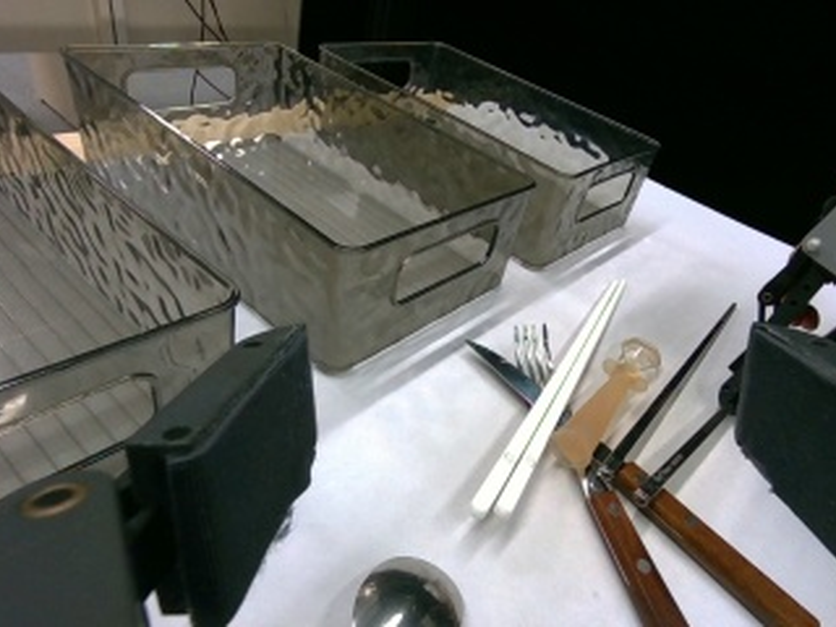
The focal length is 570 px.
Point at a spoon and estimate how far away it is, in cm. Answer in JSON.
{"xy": [408, 594], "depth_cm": 20.0}
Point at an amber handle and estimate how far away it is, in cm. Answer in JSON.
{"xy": [672, 521], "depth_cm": 25.1}
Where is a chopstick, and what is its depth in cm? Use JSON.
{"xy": [508, 476], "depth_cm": 24.0}
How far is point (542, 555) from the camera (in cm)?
23.4
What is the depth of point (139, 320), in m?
0.27
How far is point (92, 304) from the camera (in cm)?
28.0
